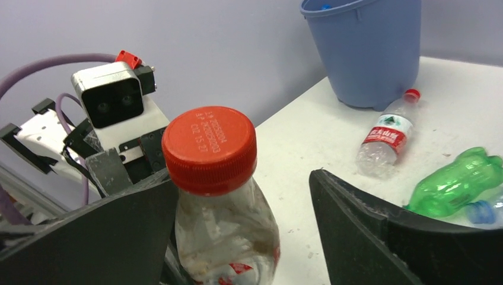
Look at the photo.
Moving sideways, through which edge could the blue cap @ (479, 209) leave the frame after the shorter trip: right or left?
right
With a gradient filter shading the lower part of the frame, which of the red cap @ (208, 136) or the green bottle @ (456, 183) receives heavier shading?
the green bottle
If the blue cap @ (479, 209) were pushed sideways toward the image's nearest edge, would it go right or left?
right
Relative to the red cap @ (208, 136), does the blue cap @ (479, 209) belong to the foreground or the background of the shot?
the background
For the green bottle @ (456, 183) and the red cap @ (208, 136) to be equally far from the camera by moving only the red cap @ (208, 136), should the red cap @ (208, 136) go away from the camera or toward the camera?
away from the camera
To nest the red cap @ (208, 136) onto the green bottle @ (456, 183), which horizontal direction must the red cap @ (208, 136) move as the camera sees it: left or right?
right
